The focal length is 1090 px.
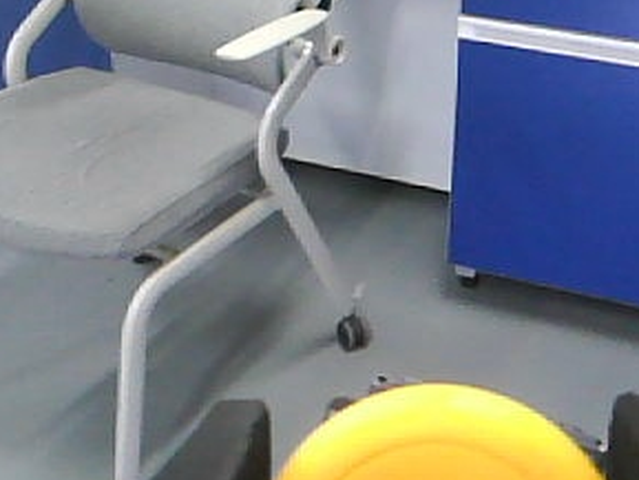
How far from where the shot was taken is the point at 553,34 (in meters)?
1.653

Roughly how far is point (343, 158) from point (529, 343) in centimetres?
66.3

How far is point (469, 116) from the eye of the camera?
179.0 centimetres

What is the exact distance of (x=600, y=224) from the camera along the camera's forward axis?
1786mm

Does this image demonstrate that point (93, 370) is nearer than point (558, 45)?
No

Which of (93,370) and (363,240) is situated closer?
(93,370)

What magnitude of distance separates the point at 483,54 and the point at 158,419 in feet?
2.523

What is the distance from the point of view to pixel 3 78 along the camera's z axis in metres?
2.210

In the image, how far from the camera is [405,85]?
85.94 inches

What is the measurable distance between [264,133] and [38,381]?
60.6cm

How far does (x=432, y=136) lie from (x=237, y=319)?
568 millimetres

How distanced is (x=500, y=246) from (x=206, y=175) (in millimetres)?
612

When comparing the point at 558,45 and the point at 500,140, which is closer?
the point at 558,45

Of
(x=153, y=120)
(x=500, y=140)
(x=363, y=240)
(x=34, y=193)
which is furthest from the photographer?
(x=363, y=240)

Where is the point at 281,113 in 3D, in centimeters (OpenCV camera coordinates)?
(-5.3, -17.9, 155.9)

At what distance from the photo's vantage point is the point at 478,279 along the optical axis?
2.065 meters

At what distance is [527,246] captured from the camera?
1.870 m

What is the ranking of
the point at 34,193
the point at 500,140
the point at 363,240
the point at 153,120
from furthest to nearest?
the point at 363,240
the point at 500,140
the point at 153,120
the point at 34,193

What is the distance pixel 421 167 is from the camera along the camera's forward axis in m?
2.276

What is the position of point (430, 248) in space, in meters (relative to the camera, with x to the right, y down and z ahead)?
(0.219, 0.018, 2.166)

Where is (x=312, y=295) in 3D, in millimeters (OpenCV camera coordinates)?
(-12, 102, 2036)

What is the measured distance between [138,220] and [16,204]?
166 mm

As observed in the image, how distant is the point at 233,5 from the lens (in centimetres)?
166.1
